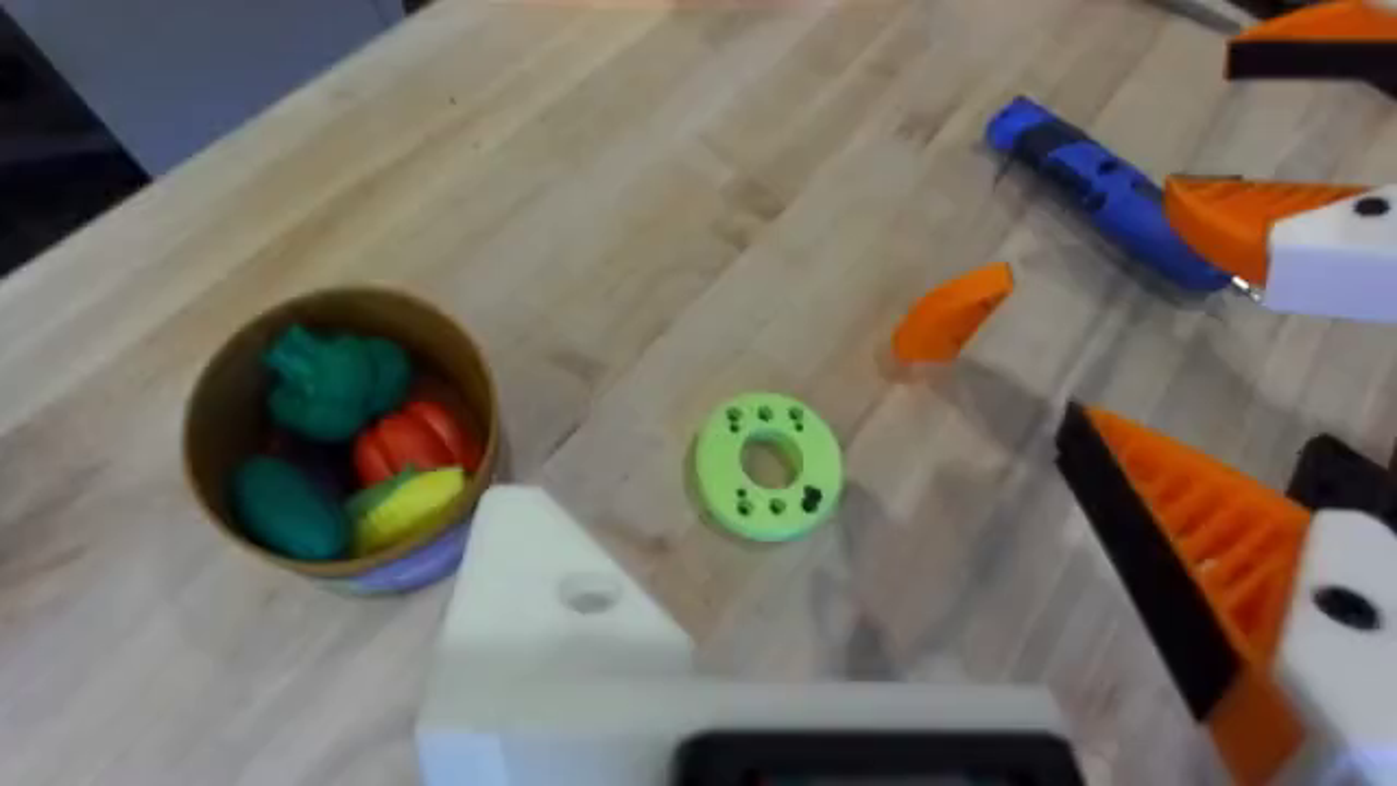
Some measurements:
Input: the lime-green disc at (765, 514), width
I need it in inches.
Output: 3.5 in
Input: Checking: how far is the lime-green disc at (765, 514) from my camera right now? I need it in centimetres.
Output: 45.3 cm
